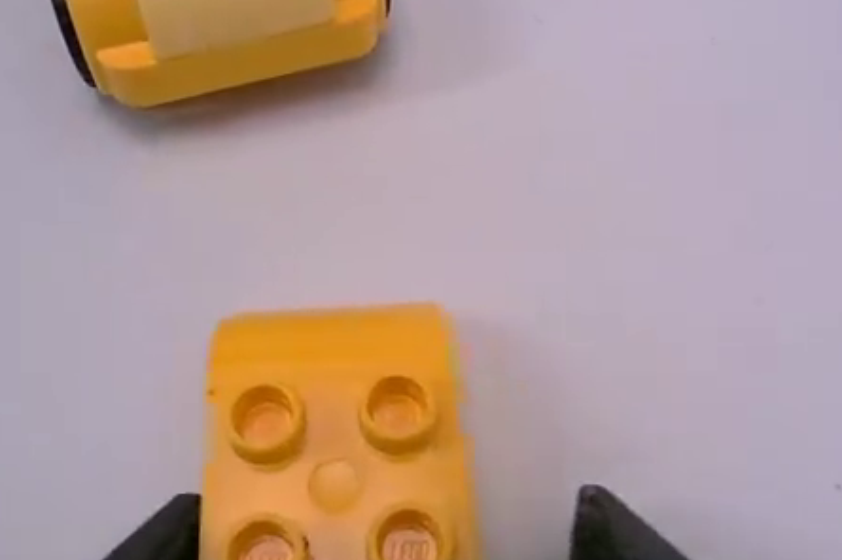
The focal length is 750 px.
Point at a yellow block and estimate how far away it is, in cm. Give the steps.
Pixel: (339, 553)
Edge pixels: (203, 505), (473, 505)
Apparent size = 473 − 203 = 270 px
True size ≈ 3.1 cm
Distance = focal length × true size ÷ apparent size = 750 × 3.1 ÷ 270 = 8.6 cm
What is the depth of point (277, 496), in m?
0.084
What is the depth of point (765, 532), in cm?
10.5
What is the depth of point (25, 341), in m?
0.120
